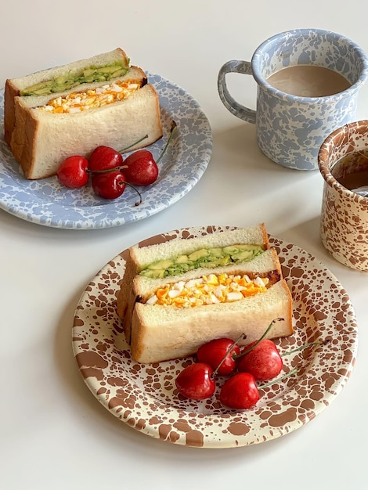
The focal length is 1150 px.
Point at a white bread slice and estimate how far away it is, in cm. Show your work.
Pixel: (207, 325)
Endpoints: (132, 339), (290, 308)
Apparent size = sqrt((290 - 132)^2 + (339 - 308)^2) = 161 px
True size: about 11.7 cm
Depth = focal length * true size / apparent size = 1150 * 11.7 / 161 = 83.6 cm
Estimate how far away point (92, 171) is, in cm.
98.2
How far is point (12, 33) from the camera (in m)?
1.189
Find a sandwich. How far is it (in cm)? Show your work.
Pixel: (202, 294)
Endpoints: (120, 315), (280, 274)
Apparent size = sqrt((280 - 120)^2 + (315 - 274)^2) = 165 px
True size: about 12.2 cm
Depth = focal length * true size / apparent size = 1150 * 12.2 / 165 = 85.0 cm
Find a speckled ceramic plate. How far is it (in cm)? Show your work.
Pixel: (209, 417)
Endpoints: (82, 372), (355, 349)
Apparent size = sqrt((355 - 82)^2 + (372 - 349)^2) = 274 px
True size: about 19.7 cm
Depth = focal length * true size / apparent size = 1150 * 19.7 / 274 = 82.7 cm
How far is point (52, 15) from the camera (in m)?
1.214
